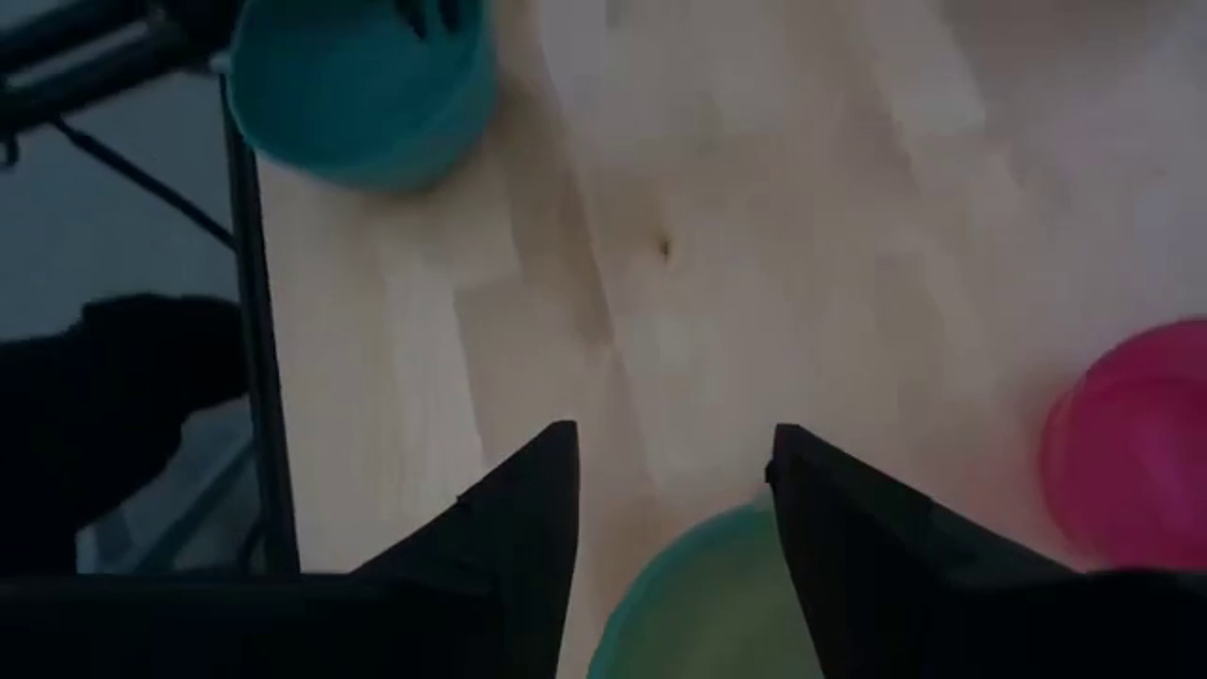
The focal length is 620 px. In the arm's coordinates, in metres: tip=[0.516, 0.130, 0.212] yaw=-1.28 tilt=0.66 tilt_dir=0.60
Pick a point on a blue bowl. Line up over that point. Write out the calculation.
Blue bowl: at (363, 100)
Where the gripper would land: (723, 485)
Offset right in the image ≈ -0.208 m
Offset up in the image ≈ 0.230 m
Image right, in the arm's axes = (cos(yaw), sin(yaw)) = (cos(-1.28), sin(-1.28)) = (0.287, -0.958)
Image up, in the arm's axes = (-sin(yaw), cos(yaw)) = (0.958, 0.287)
Move = offset right × image right + offset up × image up = -0.208 × (0.287, -0.958) + 0.230 × (0.958, 0.287) = (0.161, 0.265) m
Goal = tip + move = (0.516, 0.130) + (0.161, 0.265) = (0.677, 0.395) m
Length of the move = √(0.161² + 0.265²) = 0.310 m
Lined up before moving (within 0.02 m)? 0.310 ≥ 0.02, so no
